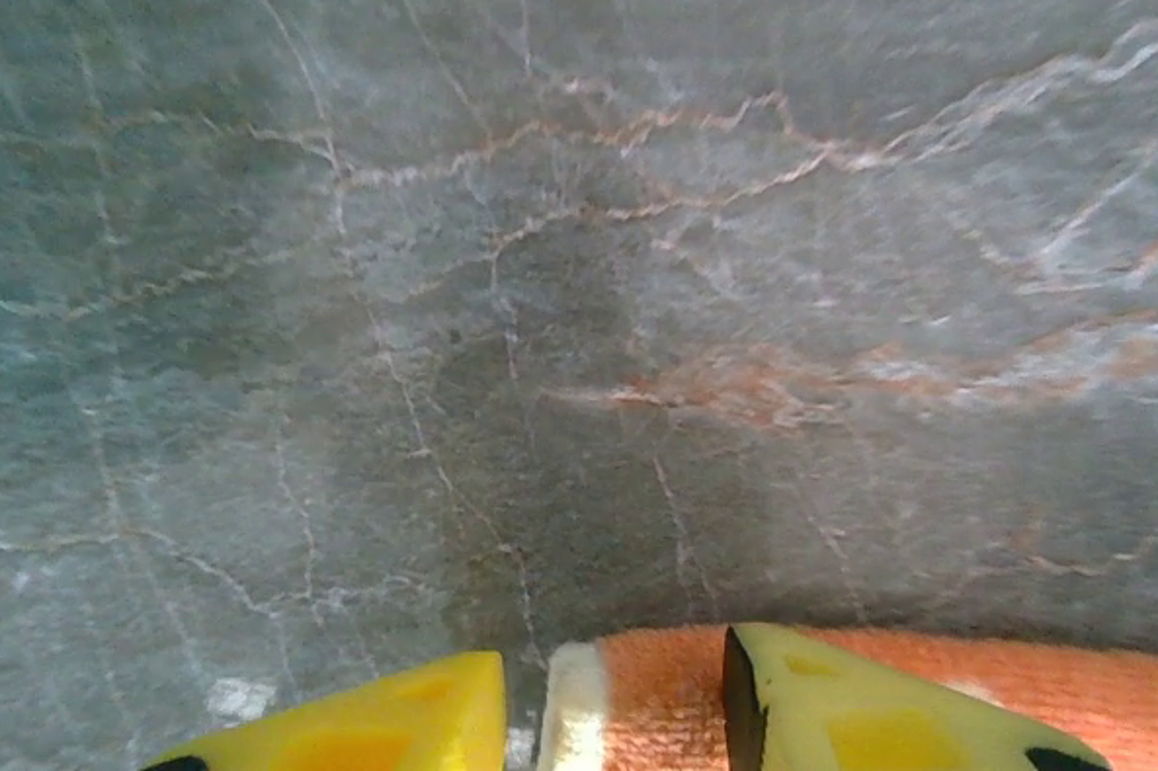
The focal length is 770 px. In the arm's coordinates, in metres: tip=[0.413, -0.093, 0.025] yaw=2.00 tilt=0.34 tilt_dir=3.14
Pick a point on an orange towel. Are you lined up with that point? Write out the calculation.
Orange towel: pixel (633, 742)
Where the gripper would land: (604, 632)
Error right in the picture ≈ 0.002 m
Error up in the picture ≈ -0.012 m
Picture right, in the arm's axes = (cos(yaw), sin(yaw)) = (cos(2.00), sin(2.00)) = (-0.416, 0.909)
Picture up, in the arm's axes = (-sin(yaw), cos(yaw)) = (-0.909, -0.416)
Move = error right × picture right + error up × picture up = 0.002 × (-0.416, 0.909) + (-0.012) × (-0.909, -0.416) = (0.010, 0.007) m
Target = tip + move = (0.413, -0.093) + (0.010, 0.007) = (0.423, -0.086) m
Length of the move = √(0.010² + 0.007²) = 0.012 m
Lined up (within 0.02 m)? 0.012 < 0.02, so yes
